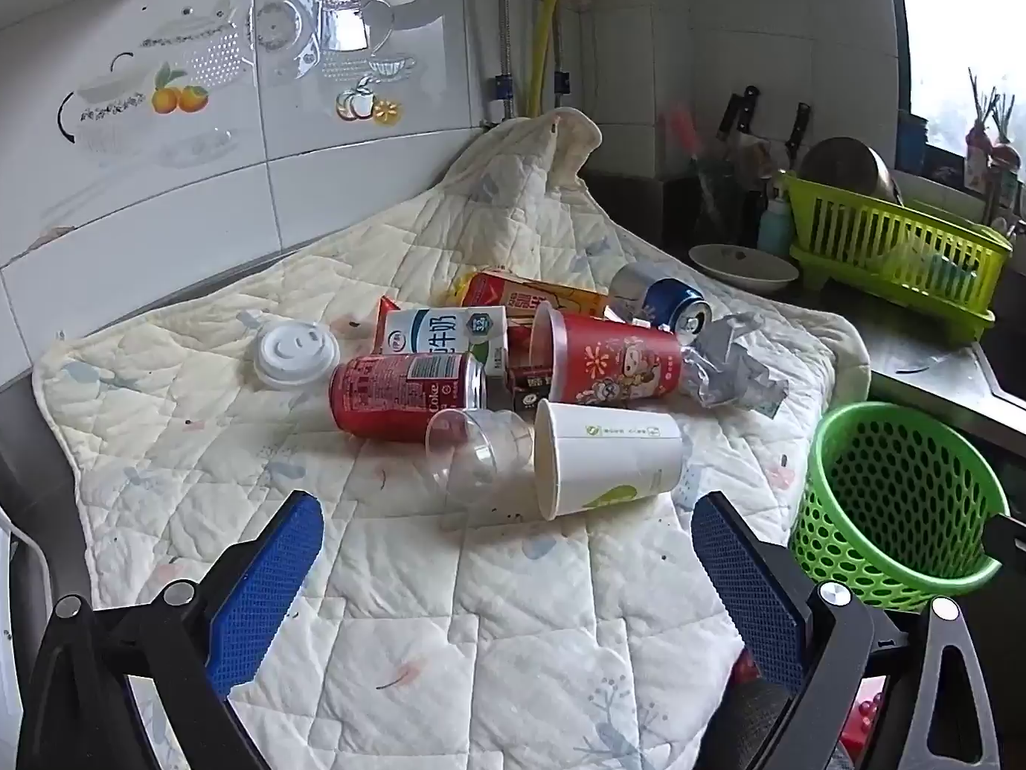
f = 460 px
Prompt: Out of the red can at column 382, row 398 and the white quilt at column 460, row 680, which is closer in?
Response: The white quilt is nearer the lens.

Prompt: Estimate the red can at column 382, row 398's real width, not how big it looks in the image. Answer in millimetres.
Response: Roughly 66 mm.

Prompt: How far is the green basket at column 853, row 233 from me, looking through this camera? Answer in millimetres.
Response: Close to 532 mm.

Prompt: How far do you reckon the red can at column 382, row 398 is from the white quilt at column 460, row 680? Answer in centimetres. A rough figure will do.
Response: Straight line: 20 cm.

